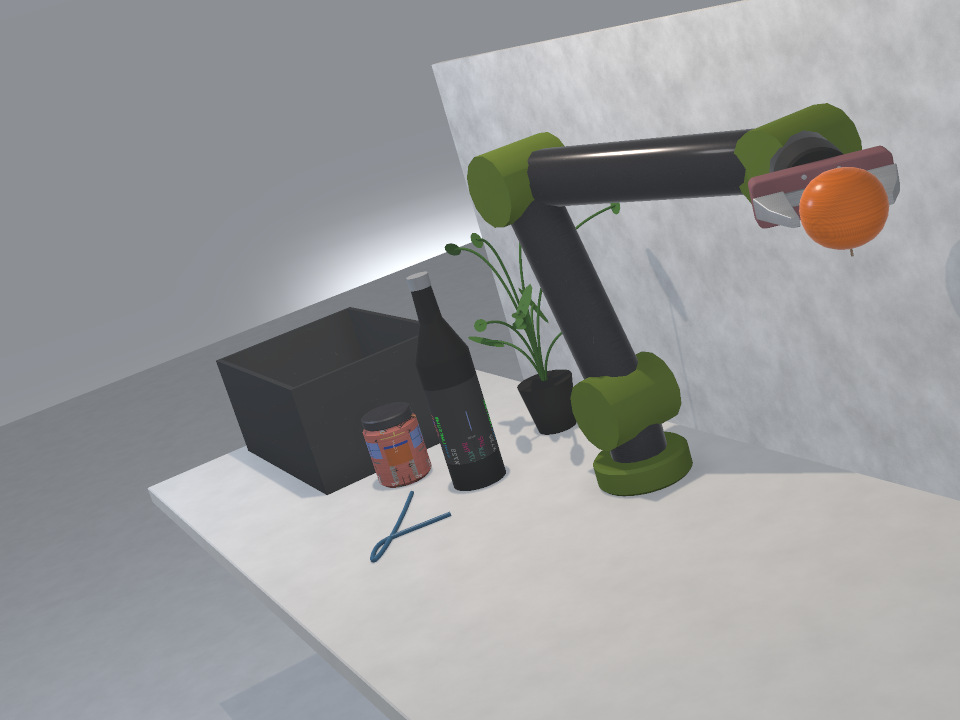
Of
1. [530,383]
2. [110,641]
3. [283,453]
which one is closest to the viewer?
[530,383]

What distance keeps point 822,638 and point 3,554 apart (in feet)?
11.717

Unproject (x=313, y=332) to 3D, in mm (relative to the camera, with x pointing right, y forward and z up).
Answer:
(-293, 2269, 48)

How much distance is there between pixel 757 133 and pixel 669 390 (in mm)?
359

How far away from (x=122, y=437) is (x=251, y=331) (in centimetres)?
138.1

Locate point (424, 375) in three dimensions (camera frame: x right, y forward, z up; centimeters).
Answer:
(-7.4, 172.9, -2.1)

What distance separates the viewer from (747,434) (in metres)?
1.925

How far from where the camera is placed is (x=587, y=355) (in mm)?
1585

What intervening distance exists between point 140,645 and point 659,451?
78.85 inches

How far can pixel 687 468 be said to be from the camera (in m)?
1.602

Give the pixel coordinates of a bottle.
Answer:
[454, 395]

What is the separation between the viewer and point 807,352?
1726 mm

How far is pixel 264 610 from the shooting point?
3180 millimetres

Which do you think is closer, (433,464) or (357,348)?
(433,464)

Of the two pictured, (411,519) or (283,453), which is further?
(283,453)

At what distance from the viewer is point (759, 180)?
1.267 m

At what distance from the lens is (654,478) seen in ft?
5.174

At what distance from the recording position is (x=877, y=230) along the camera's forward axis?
1.152 m
